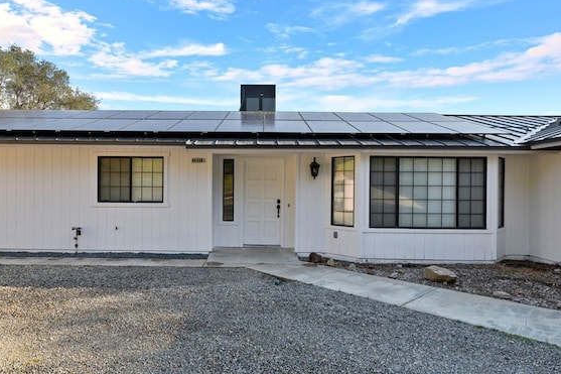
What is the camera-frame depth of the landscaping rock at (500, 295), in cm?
553.9
